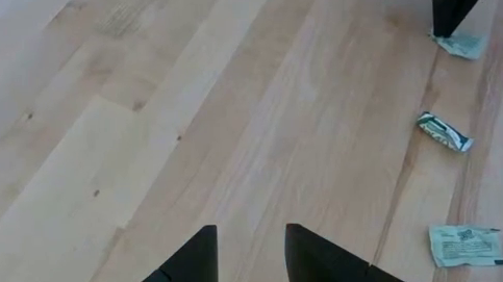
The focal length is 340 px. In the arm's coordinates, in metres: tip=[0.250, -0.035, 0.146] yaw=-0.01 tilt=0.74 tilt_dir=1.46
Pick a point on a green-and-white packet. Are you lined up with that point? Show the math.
Green-and-white packet: pixel (463, 245)
Spot straight below the gripper: (214, 280)
Gap right in the image ≈ 0.202 m
Gap up in the image ≈ 0.027 m
Image right, in the arm's axes = (cos(yaw), sin(yaw)) = (cos(-0.01), sin(-0.01)) = (1.000, -0.010)
Image up, in the arm's axes = (-sin(yaw), cos(yaw)) = (0.010, 1.000)
Move = gap right × image right + gap up × image up = 0.202 × (1.000, -0.010) + 0.027 × (0.010, 1.000) = (0.202, 0.025) m
Target = tip + move = (0.250, -0.035) + (0.202, 0.025) = (0.452, -0.010) m
Length of the move = √(0.202² + 0.025²) = 0.204 m
Lined up (within 0.02 m)? 0.204 ≥ 0.02, so no
